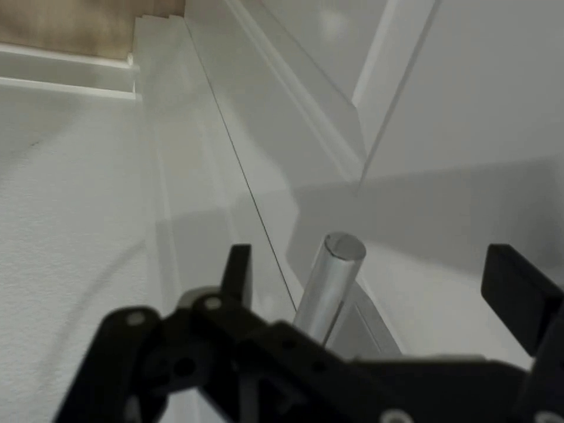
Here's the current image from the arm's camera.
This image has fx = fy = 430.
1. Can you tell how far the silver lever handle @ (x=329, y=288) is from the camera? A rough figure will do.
19 centimeters
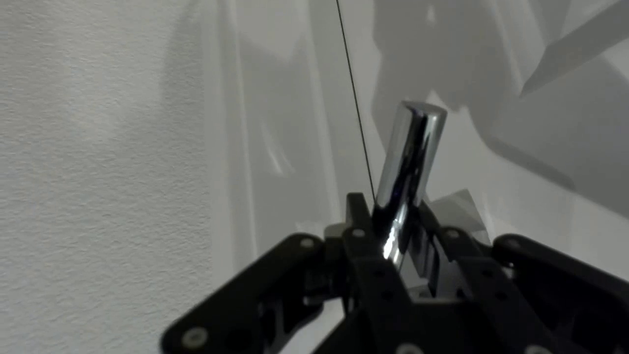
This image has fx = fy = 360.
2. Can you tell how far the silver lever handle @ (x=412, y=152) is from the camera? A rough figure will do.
14 centimeters
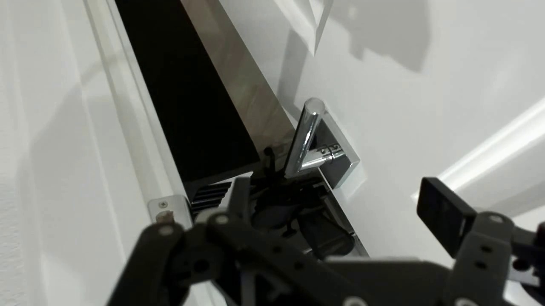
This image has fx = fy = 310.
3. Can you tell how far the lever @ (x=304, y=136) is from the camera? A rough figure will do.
30 centimeters
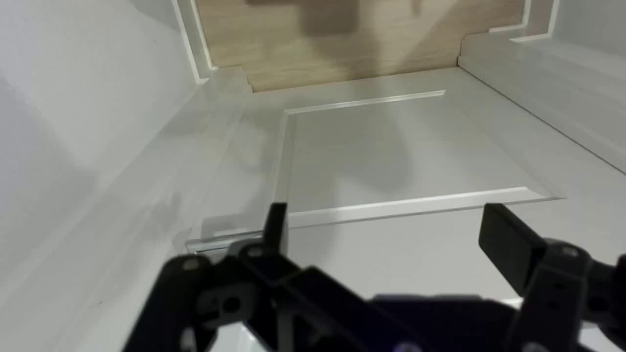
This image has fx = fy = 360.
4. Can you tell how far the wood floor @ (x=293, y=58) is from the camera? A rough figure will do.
127 centimeters
